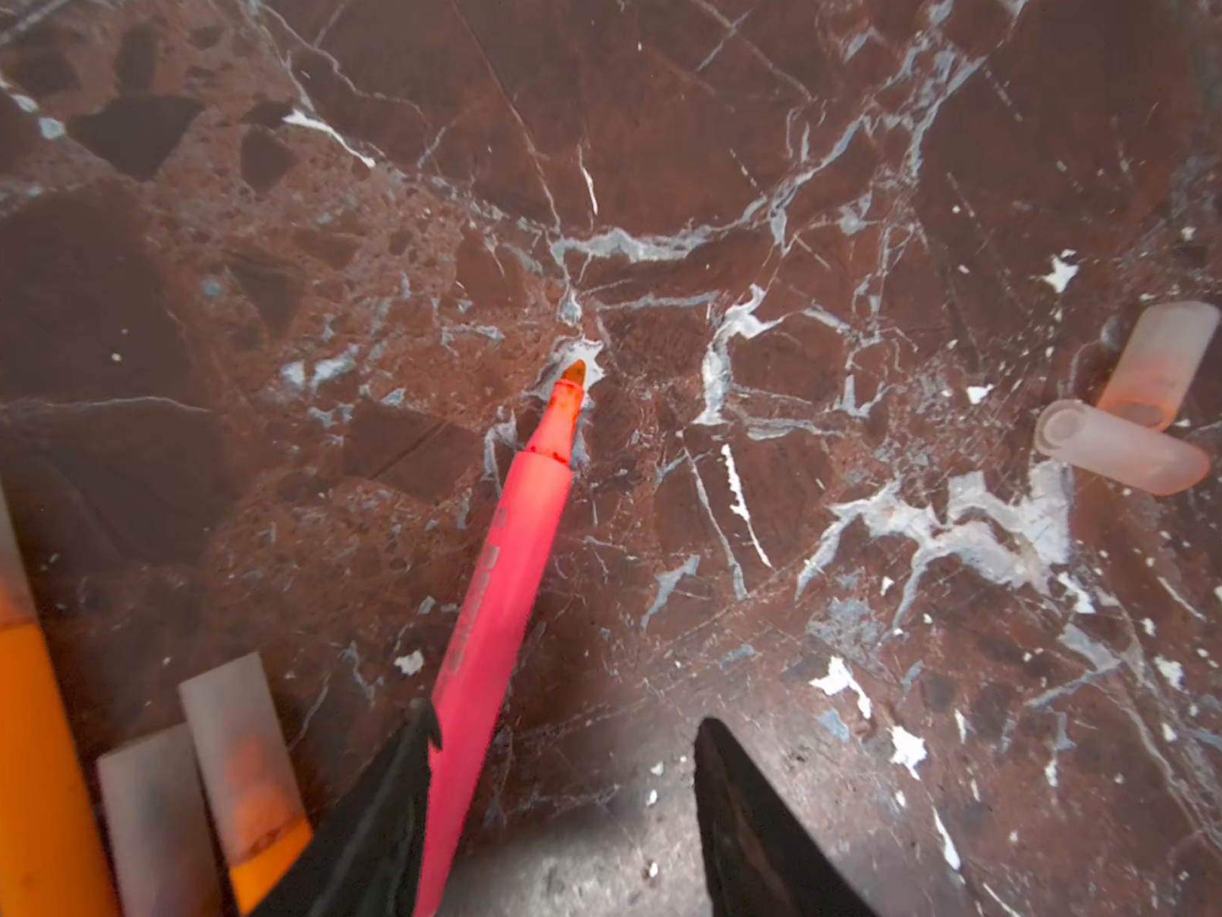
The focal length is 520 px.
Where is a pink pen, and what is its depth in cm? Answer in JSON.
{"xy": [476, 670], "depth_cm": 11.1}
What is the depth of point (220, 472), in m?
0.12
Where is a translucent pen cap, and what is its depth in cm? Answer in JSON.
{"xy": [247, 772], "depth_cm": 10.7}
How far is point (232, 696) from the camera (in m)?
0.11
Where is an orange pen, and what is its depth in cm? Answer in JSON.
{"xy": [49, 876], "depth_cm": 9.9}
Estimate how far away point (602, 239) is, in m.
0.14
